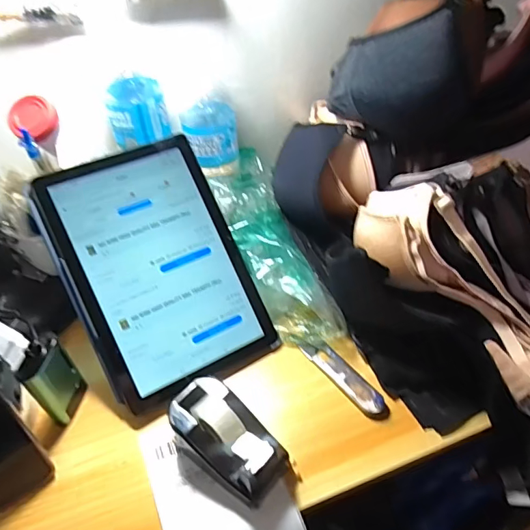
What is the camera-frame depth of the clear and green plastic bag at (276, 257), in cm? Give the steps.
Edge pixels: (240, 149), (337, 338)
True size parallel to the image plane ≈ 22.8 cm
Size in pixels = √((337 - 240)² + (338 - 149)²) = 212 px
Focal length ≈ 450 px
Depth = focal length × true size / size in pixels = 450 × 22.8 / 212 = 48.4 cm
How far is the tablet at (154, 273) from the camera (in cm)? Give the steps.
Edge pixels: (101, 158), (204, 376)
True size parallel to the image plane ≈ 23.2 cm
Size in pixels = √((204 - 101)² + (376 - 158)²) = 241 px
Depth = focal length × true size / size in pixels = 450 × 23.2 / 241 = 43.3 cm
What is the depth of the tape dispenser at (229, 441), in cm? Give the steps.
Edge pixels: (179, 393), (271, 485)
True size parallel to the image plane ≈ 10.8 cm
Size in pixels = √((271 - 179)² + (485 - 393)²) = 130 px
Depth = focal length × true size / size in pixels = 450 × 10.8 / 130 = 37.4 cm
